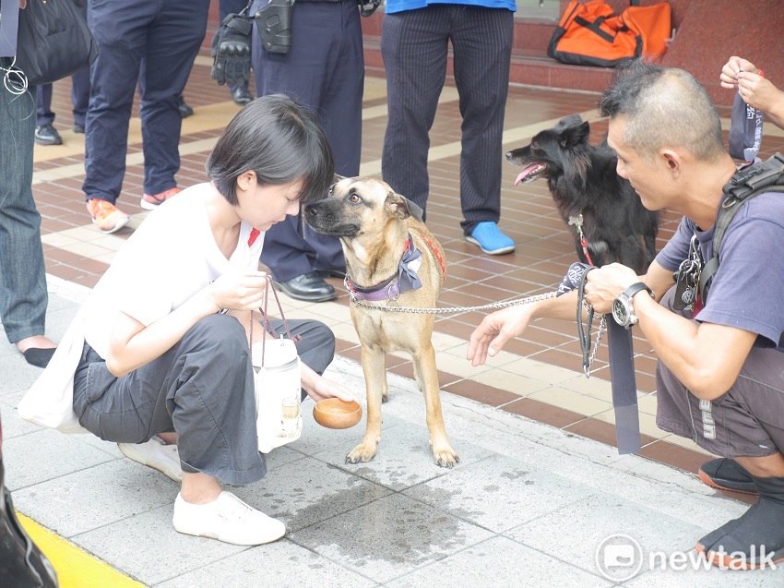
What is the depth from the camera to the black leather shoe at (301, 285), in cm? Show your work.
Opposite edges: (278, 291), (330, 284)
True size parallel to the image plane ≈ 16.3 cm
Apparent size = √((330 - 278)² + (291 - 284)²) = 52 px
Focal length ≈ 1580 px
Distance from the camera = focal length × true size / apparent size = 1580 × 16.3 / 52 = 495.3 cm
